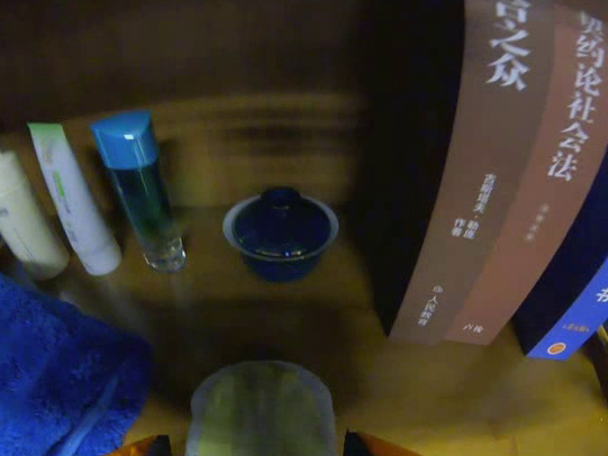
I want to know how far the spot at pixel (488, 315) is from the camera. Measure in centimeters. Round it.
Roughly 20 centimeters.
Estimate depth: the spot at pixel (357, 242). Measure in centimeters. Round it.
Somewhere near 30 centimeters.
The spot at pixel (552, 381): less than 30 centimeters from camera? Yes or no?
Yes.
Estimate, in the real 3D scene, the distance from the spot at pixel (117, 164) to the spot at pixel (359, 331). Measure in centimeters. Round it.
19 centimeters or so.
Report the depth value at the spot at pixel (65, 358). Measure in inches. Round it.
Roughly 5 inches.
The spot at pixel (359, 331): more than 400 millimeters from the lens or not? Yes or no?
No.
